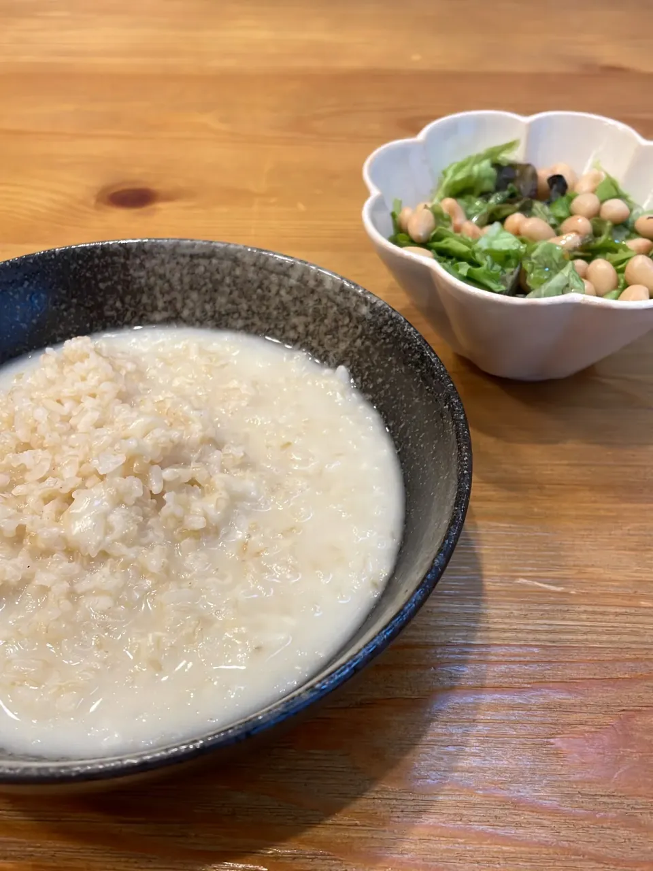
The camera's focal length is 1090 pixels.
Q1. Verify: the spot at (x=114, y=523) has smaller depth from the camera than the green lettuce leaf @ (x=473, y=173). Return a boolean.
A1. true

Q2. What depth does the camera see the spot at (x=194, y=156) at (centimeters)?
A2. Roughly 46.9 cm.

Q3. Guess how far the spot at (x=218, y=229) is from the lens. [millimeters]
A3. Roughly 429 mm from the viewpoint.

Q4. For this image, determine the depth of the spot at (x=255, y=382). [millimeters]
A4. Depth: 350 mm.

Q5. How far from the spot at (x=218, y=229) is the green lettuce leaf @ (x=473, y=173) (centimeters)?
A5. Straight line: 10.3 cm.

